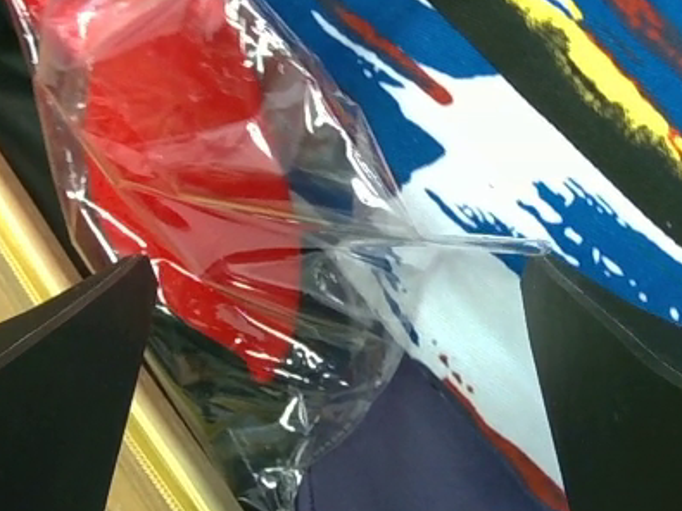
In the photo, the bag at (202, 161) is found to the left of the gripper.
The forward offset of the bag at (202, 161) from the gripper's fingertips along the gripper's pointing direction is forty millimetres.
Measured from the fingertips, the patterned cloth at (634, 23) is one hundred four millimetres away.
